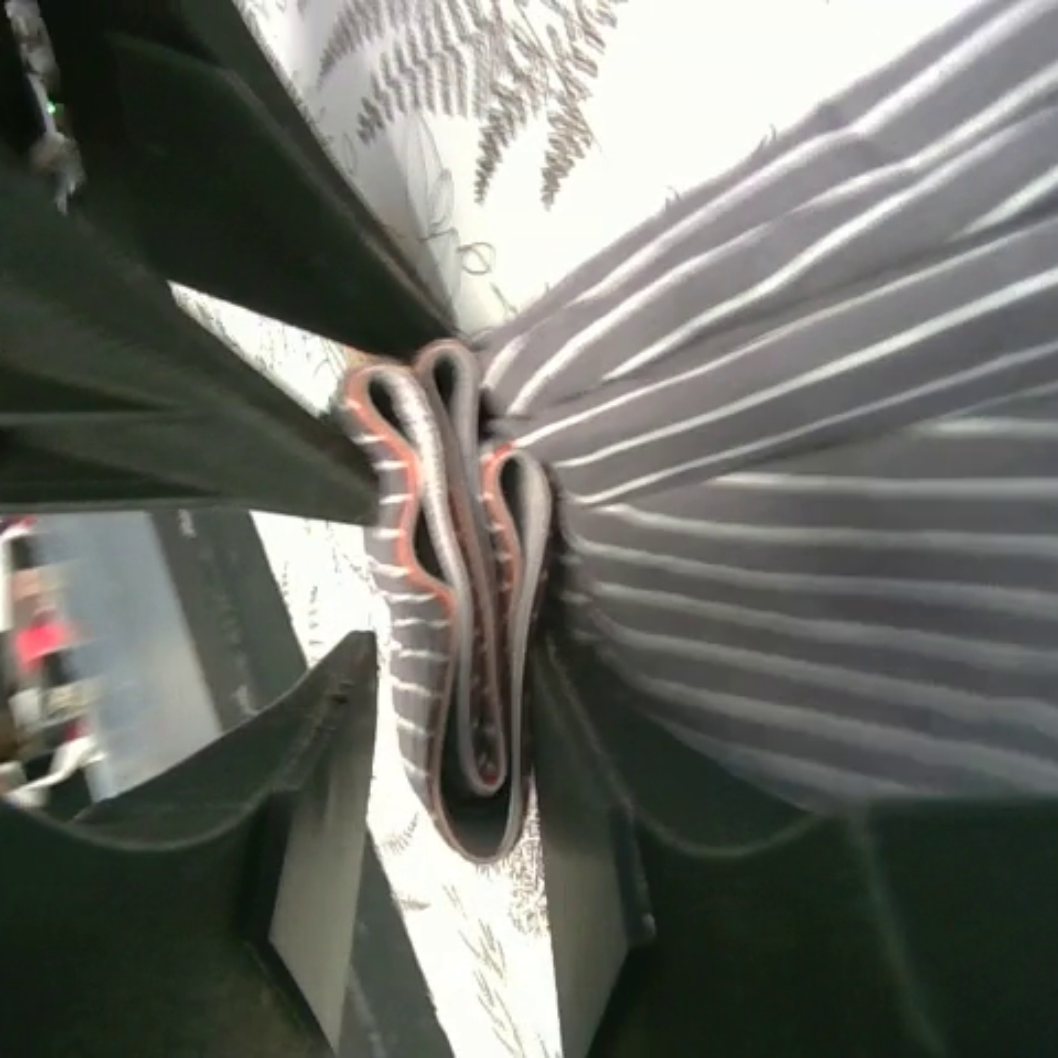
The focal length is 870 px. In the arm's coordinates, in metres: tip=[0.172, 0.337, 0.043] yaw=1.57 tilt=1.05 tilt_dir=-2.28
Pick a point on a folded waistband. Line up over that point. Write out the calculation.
Folded waistband: pixel (461, 640)
Spot straight below the gripper: (453, 650)
Error right in the image ≈ 0.006 m
Error up in the image ≈ 0.005 m
Image right, in the arm's axes = (cos(yaw), sin(yaw)) = (cos(1.57), sin(1.57)) = (0.001, 1.000)
Image up, in the arm's axes = (-sin(yaw), cos(yaw)) = (-1.000, 0.001)
Move = error right * image right + error up * image up = 0.006 * (0.001, 1.000) + 0.005 * (-1.000, 0.001) = (-0.005, 0.006) m
New position = tip + move = (0.172, 0.337) + (-0.005, 0.006) = (0.167, 0.343) m
Length of the move = sqrt((-0.005)^2 + 0.006^2) = 0.008 m
Lined up before moving (within 0.02 m)? 0.008 < 0.02, so yes
